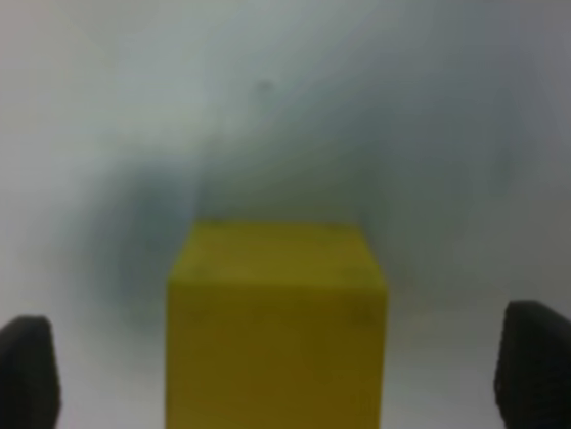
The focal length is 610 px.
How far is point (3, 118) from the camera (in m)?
0.147
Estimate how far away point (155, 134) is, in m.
0.145
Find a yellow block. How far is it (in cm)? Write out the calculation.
Location: (278, 305)
Edges: (168, 325), (385, 325)
Size in pixels = 385 - 168 = 217 px
True size: about 4.0 cm
Distance from the camera = focal length * true size / size in pixels = 610 * 4.0 / 217 = 11.2 cm
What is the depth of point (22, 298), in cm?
15.4
